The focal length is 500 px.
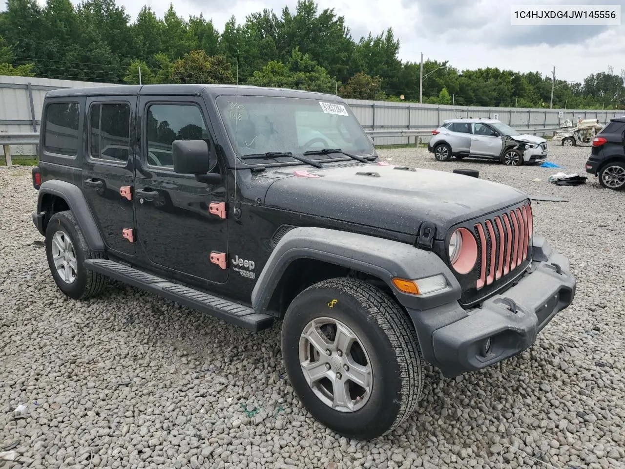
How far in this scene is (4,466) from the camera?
270 cm

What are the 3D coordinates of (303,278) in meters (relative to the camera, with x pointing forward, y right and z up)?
(3.24, -0.06, -0.28)

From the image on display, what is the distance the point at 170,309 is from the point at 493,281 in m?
2.98

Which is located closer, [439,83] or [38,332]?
[38,332]

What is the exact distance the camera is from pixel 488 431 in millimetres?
2994

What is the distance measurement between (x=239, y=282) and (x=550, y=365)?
2371 millimetres

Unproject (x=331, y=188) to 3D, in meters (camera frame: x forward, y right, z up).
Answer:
(3.11, 0.12, 0.28)

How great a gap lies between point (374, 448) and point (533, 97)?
86268mm

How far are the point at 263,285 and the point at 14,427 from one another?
1.72 m

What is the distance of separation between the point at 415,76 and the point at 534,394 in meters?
63.5

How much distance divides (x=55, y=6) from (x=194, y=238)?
169 ft

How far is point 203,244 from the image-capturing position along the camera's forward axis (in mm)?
3594

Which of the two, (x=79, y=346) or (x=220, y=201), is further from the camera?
(x=79, y=346)

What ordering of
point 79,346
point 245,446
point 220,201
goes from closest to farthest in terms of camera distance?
point 245,446 → point 220,201 → point 79,346

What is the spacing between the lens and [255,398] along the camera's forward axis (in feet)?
10.8

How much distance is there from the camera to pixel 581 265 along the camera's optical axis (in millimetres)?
6117

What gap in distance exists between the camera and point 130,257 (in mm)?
4277

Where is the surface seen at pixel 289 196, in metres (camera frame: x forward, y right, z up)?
(3.13, -0.14, 0.24)

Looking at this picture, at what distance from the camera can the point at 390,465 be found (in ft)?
8.84

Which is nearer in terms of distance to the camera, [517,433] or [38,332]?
[517,433]

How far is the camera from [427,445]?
287cm

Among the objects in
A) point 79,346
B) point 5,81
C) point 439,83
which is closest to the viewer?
point 79,346

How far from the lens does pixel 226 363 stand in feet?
12.2
